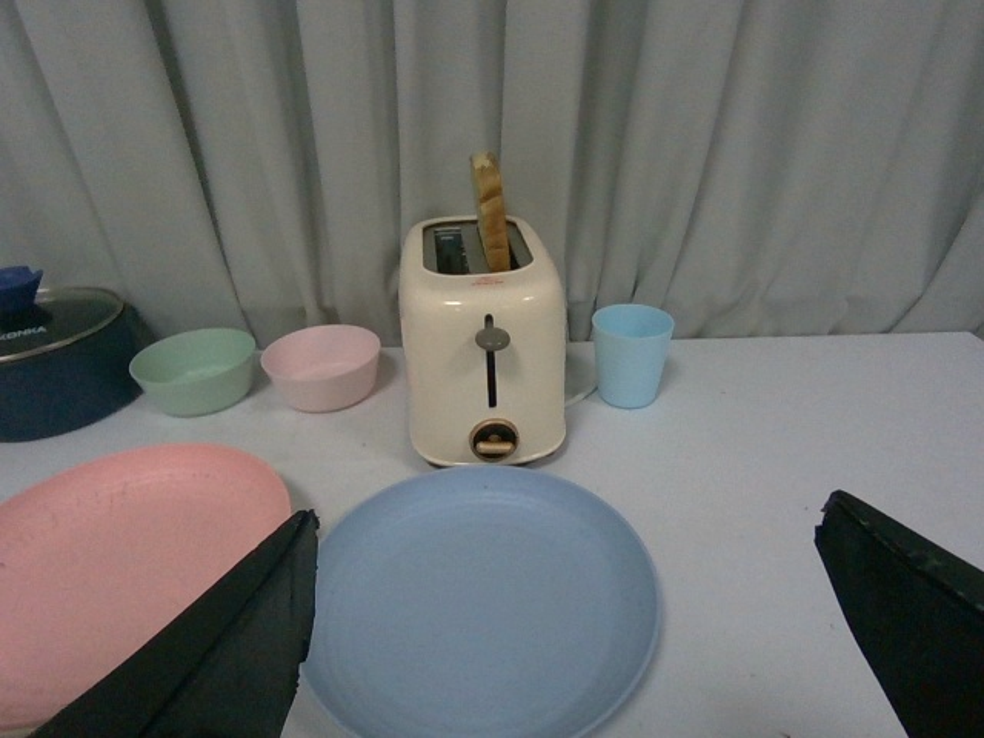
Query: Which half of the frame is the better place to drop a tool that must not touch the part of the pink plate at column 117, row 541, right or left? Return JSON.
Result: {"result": "right"}
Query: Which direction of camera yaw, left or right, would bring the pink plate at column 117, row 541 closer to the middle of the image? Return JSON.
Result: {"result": "left"}
